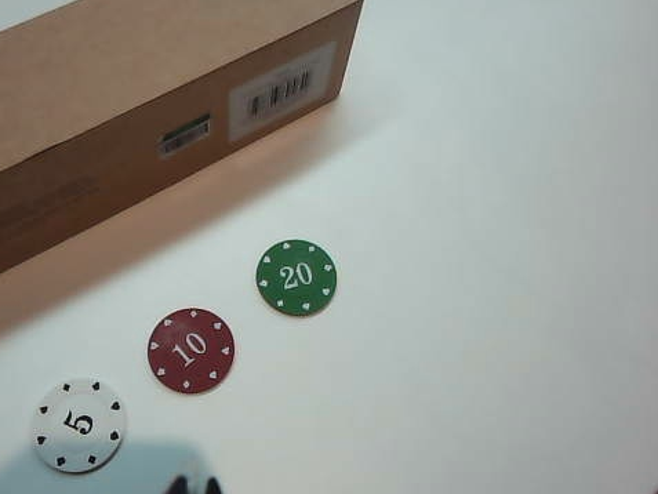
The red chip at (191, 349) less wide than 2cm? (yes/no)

No.

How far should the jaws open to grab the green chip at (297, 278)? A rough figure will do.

4cm.

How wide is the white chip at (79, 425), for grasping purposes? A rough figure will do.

4cm.

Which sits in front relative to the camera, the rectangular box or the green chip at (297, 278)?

The rectangular box.

